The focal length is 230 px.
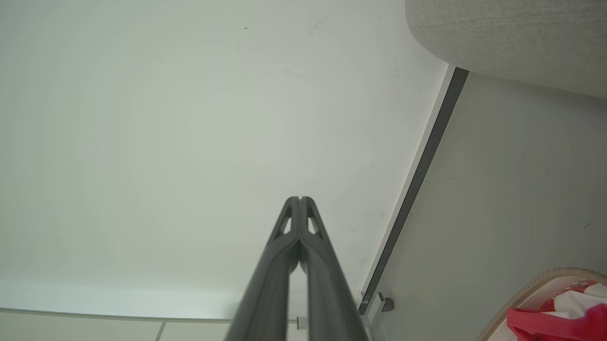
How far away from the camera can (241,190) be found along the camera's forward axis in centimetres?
77.5

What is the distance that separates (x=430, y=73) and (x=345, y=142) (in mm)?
291

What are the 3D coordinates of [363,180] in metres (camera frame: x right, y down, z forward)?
(0.206, -0.031, 0.788)

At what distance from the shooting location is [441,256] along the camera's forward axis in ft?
2.277

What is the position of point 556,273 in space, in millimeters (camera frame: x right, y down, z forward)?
(319, 106, 273)

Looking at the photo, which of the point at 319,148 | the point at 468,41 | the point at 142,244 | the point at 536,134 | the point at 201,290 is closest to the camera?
the point at 468,41

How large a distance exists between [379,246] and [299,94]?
675 millimetres

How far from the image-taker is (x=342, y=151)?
726 mm

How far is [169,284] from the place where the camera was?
0.996 m

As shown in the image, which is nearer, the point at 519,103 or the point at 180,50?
the point at 519,103

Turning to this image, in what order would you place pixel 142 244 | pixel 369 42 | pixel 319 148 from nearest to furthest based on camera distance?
pixel 369 42
pixel 319 148
pixel 142 244

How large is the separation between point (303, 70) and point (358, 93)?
0.162 m

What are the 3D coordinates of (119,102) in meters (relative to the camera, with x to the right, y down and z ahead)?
(-0.484, -0.230, 0.599)

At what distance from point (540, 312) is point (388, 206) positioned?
0.589 m

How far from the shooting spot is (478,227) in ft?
1.867

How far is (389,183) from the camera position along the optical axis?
31.60 inches

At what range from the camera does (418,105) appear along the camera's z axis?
666 mm

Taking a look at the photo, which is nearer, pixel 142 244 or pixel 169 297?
pixel 142 244

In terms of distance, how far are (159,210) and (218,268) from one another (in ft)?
1.123

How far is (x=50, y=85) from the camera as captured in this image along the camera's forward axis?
1.826 feet

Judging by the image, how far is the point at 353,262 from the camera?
101.1 cm

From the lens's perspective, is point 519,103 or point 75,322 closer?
point 519,103

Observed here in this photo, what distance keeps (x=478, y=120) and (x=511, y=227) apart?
280 mm
